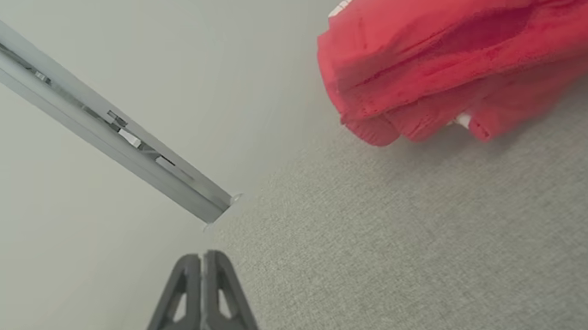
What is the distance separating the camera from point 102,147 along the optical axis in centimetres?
66.2

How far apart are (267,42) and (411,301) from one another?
1.680 feet

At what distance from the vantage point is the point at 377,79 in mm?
227

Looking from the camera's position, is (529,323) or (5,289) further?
(5,289)

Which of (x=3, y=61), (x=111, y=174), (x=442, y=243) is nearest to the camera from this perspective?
(x=442, y=243)

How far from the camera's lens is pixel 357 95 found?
0.233m

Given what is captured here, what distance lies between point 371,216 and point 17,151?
619 millimetres

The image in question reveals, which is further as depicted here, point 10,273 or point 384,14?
point 10,273

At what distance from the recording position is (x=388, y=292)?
21.9cm

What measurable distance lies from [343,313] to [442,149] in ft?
0.357

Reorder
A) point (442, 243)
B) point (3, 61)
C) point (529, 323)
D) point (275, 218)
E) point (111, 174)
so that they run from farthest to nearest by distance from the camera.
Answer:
point (111, 174) > point (3, 61) > point (275, 218) > point (442, 243) > point (529, 323)

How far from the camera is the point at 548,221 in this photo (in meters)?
0.194

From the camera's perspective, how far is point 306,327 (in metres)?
0.239

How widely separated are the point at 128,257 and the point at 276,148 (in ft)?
1.150

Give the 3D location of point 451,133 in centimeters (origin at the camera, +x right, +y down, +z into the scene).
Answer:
(8.7, -1.6, 27.0)

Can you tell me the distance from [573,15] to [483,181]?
7.5cm

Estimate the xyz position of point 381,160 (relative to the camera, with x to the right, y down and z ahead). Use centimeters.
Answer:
(5.5, -0.2, 30.0)

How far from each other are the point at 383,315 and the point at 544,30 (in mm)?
138

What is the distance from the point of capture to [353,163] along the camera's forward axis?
1.057 ft

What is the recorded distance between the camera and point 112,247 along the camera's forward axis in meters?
0.746

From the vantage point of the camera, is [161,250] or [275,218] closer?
[275,218]

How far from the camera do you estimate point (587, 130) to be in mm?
213

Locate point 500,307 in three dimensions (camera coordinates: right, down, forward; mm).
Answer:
(80, 57, 180)
